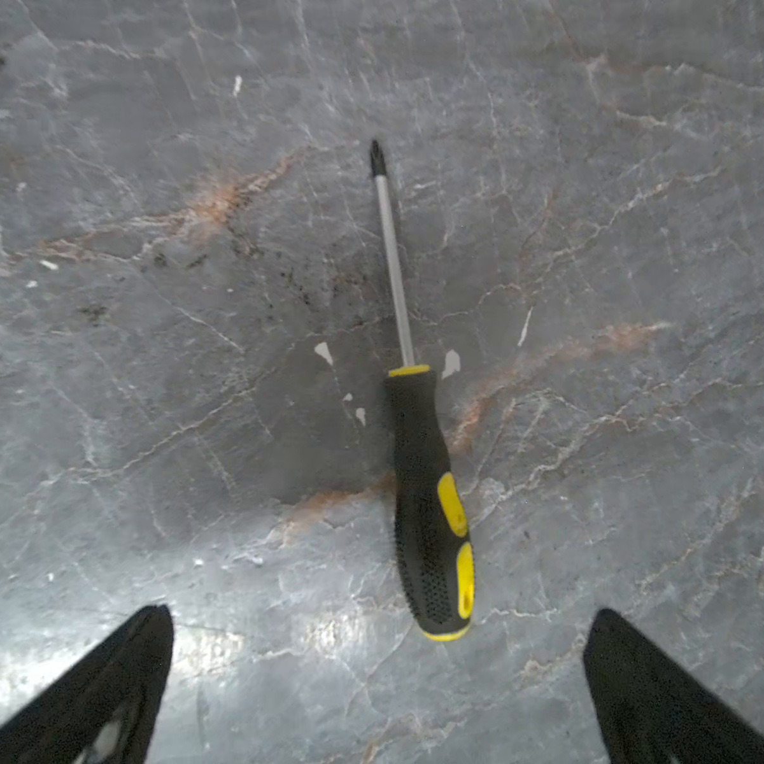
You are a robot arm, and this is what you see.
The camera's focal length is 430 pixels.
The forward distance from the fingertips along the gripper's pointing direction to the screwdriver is 42 mm.
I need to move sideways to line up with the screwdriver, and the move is 17 mm to the right.
